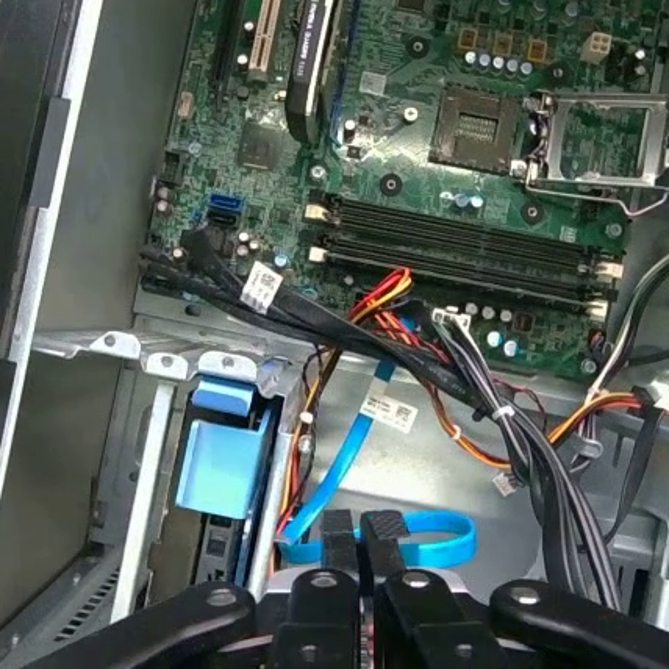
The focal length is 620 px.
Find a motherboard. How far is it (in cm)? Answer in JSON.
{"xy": [419, 94], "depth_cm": 32.7}
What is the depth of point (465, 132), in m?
0.325
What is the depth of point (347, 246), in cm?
31.6
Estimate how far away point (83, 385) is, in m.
0.288
